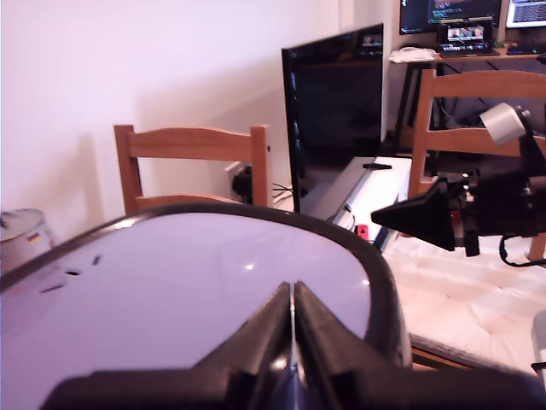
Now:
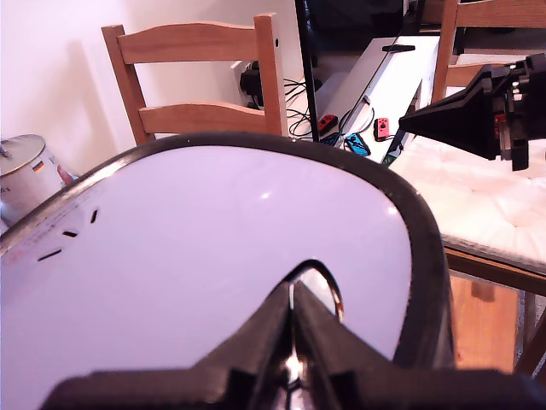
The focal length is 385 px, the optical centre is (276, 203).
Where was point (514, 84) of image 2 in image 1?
[465, 187]
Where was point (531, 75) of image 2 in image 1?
[479, 181]
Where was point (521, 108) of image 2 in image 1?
[473, 207]
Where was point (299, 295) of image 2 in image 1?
on the gripper
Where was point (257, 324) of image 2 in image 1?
on the gripper
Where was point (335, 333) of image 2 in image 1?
on the gripper
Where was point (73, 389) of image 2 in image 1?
on the gripper
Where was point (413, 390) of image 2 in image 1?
on the gripper
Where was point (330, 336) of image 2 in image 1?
on the gripper
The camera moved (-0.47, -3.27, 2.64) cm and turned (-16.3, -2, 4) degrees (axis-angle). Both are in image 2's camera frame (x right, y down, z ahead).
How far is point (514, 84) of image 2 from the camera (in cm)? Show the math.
Same point in image 1: (465, 187)
Lens distortion: small
With the camera's turn undone = (465, 187) rotated by (16.3, 2, -4) degrees = (488, 56)
Parallax in y = 56 - 84 = -28 px
Pixels from centre = 56 - 203 = -147 px
Depth = (focal length * move down - pixels from centre * move ahead) / parallax = (385 * (-3.27) - (-147) * 2.64) / (-28) = (-1258.95 - (-388.08)) / (-28) = -870.87 / (-28) = 31.1 cm
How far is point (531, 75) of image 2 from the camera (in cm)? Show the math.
Same point in image 1: (479, 181)
Lens distortion: small
With the camera's turn undone = (479, 181) rotated by (16.3, 2, -4) degrees = (505, 48)
Parallax in y = 48 - 75 = -27 px
Pixels from centre = 48 - 203 = -155 px
Depth = (focal length * move down - pixels from centre * move ahead) / parallax = (385 * (-3.27) - (-155) * 2.64) / (-27) = (-1258.95 - (-409.2)) / (-27) = -849.75 / (-27) = 31.5 cm
